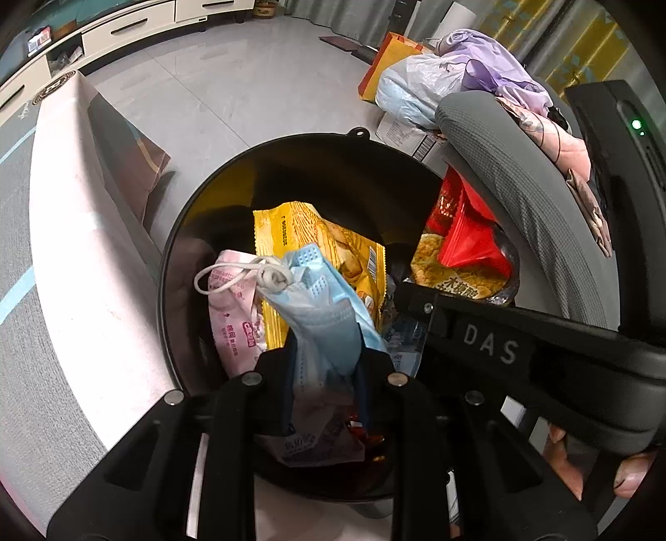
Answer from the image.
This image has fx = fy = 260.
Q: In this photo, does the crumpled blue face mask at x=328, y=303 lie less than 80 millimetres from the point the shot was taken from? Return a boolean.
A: false
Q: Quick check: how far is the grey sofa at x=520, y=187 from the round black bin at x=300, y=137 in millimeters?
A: 459
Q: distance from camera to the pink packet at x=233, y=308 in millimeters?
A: 157
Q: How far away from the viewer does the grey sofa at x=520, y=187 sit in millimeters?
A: 369
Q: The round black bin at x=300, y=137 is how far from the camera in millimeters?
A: 145
